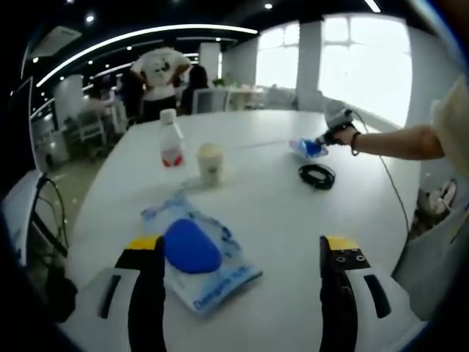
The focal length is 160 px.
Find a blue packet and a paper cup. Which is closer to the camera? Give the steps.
Blue packet: pixel (201, 253), depth ≈ 19.5 cm
Paper cup: pixel (209, 163), depth ≈ 31.7 cm
Comparison: 19.5 < 31.7
Closer: blue packet
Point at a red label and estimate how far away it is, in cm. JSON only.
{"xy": [172, 157], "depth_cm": 28.2}
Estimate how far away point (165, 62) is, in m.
1.223
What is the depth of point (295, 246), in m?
0.223
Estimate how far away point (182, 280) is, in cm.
15.6
